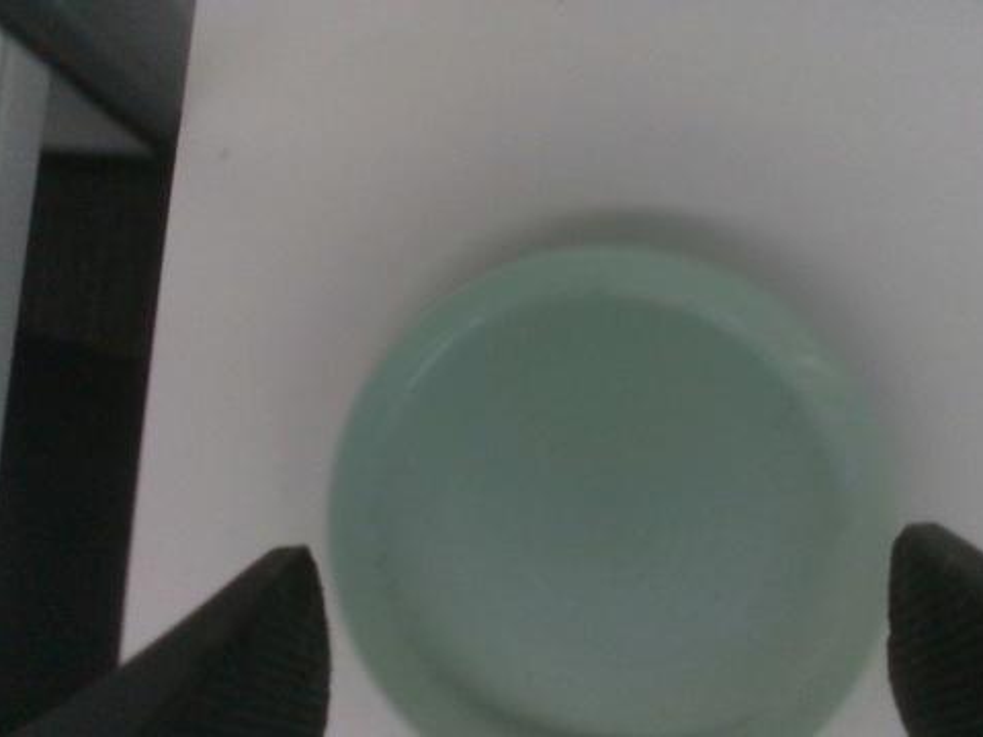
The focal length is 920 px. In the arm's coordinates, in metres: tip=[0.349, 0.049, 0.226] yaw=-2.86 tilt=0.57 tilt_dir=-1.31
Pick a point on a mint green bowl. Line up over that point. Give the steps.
Mint green bowl: pixel (607, 492)
Spot straight below the gripper: (604, 562)
Gap right in the picture ≈ 0.002 m
Gap up in the picture ≈ 0.023 m
Picture right, in the arm's axes = (cos(yaw), sin(yaw)) = (cos(-2.86), sin(-2.86)) = (-0.961, -0.278)
Picture up, in the arm's axes = (-sin(yaw), cos(yaw)) = (0.278, -0.961)
Move = gap right × picture right + gap up × picture up = 0.002 × (-0.961, -0.278) + 0.023 × (0.278, -0.961) = (0.004, -0.023) m
Target = tip + move = (0.349, 0.049) + (0.004, -0.023) = (0.353, 0.026) m
Distance to move = √(0.004² + (-0.023)²) = 0.023 m
Lined up before the move (within 0.02 m)? 0.023 ≥ 0.02, so no
